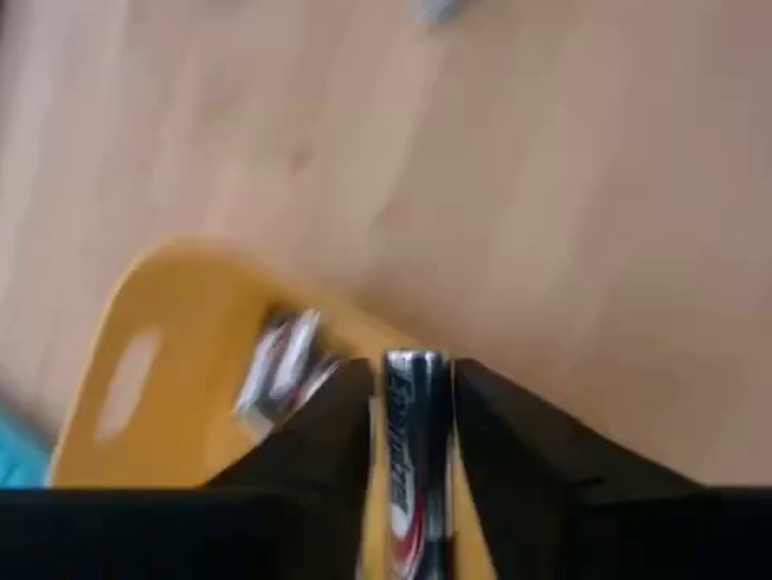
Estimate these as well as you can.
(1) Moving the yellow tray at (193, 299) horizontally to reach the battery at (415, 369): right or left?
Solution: right
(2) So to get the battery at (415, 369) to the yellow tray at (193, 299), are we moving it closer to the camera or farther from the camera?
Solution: farther
